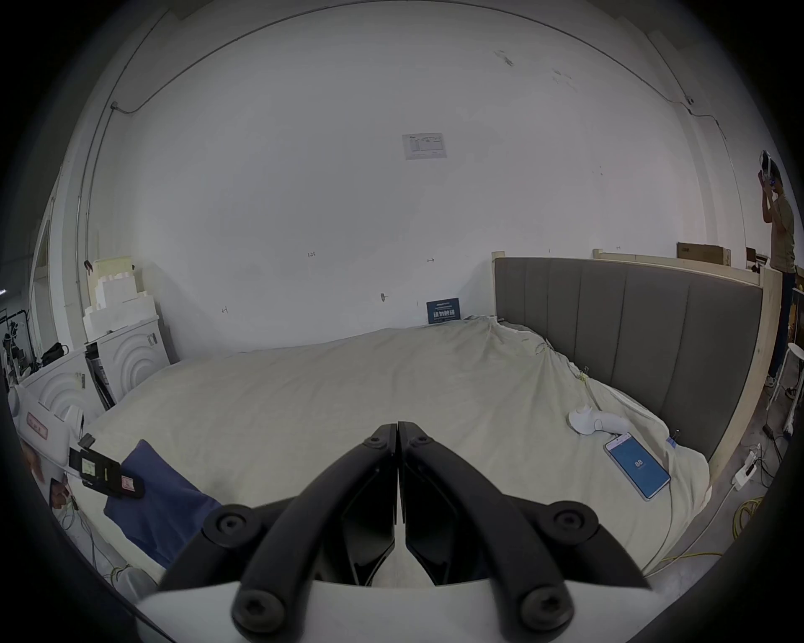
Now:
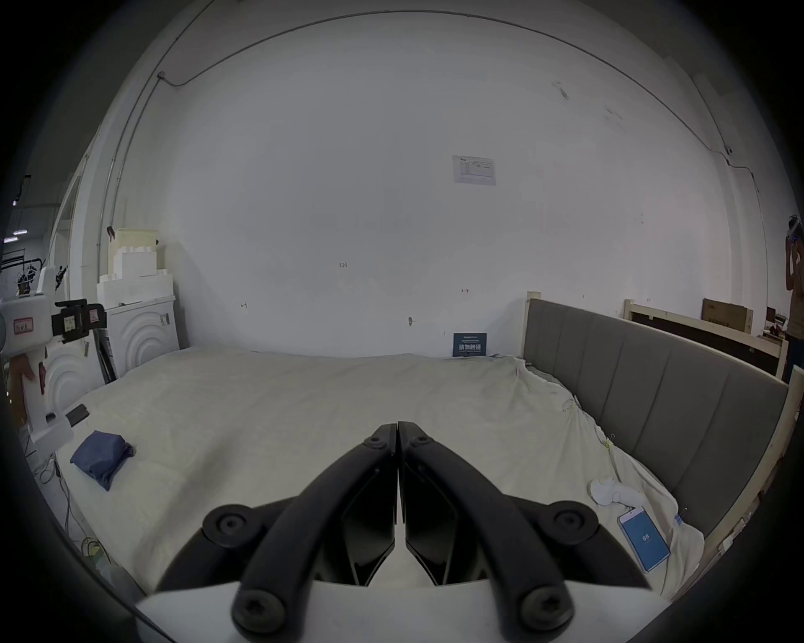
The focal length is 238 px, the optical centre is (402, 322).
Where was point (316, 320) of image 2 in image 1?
[294, 311]
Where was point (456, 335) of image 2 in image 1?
[429, 304]
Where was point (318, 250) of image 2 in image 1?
[286, 245]
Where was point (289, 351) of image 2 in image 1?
[273, 346]
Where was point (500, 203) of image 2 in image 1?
[453, 173]
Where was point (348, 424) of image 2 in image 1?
[331, 394]
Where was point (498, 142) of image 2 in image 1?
[445, 115]
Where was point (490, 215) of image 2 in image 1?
[444, 186]
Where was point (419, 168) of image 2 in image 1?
[371, 151]
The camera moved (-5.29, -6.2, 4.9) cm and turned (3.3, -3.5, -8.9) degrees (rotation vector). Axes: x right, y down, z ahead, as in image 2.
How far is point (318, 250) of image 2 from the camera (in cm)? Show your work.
In image 1: (286, 245)
Lens distortion: too large to triangulate
Depth ≈ 113.5 cm
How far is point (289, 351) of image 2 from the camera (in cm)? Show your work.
In image 1: (273, 346)
Lens distortion: too large to triangulate
Depth ≈ 124.1 cm
